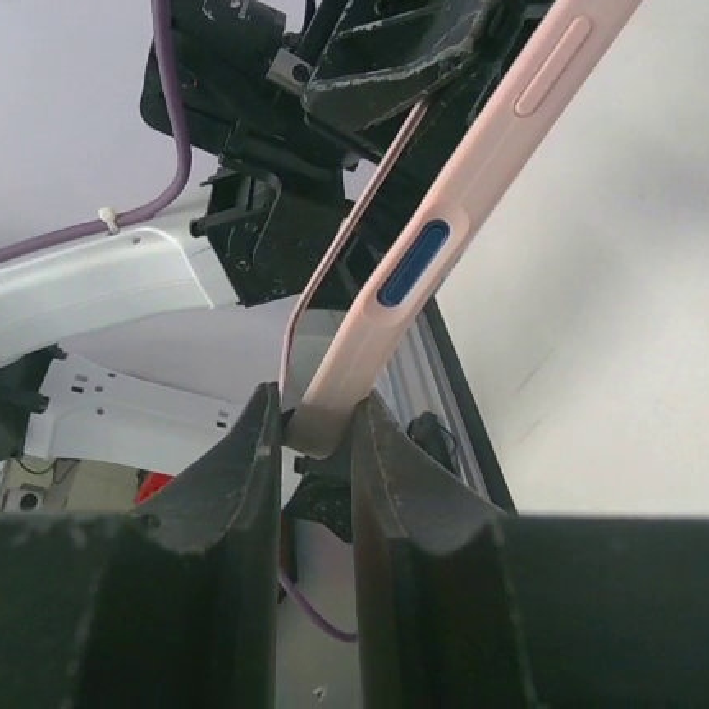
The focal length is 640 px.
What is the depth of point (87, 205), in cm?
70.6
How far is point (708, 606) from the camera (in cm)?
3.1
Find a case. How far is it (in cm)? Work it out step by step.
Location: (521, 100)
Edge pixels: (453, 155), (506, 191)
Apparent size = √((506 − 453)² + (191 − 155)²) = 64 px
Real size ≈ 1.2 cm
Distance = focal length × real size ÷ apparent size = 640 × 1.2 ÷ 64 = 12.0 cm
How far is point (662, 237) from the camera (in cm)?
43.4
